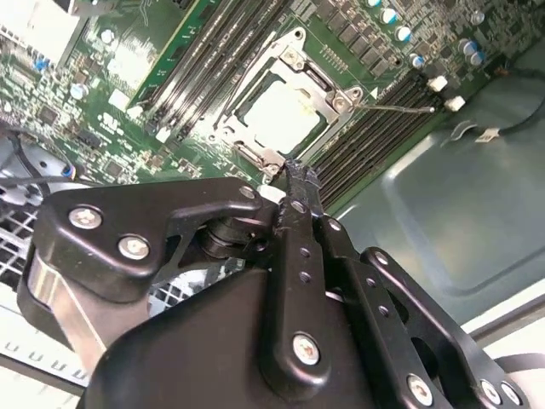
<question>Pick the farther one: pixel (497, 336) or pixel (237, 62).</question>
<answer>Pixel (237, 62).</answer>
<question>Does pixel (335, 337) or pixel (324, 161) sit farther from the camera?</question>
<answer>Pixel (324, 161).</answer>
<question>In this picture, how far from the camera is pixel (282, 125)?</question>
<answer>About 241 mm.</answer>
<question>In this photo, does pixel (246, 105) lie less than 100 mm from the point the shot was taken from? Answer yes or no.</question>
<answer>No.</answer>
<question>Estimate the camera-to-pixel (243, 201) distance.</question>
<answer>About 107 mm.</answer>
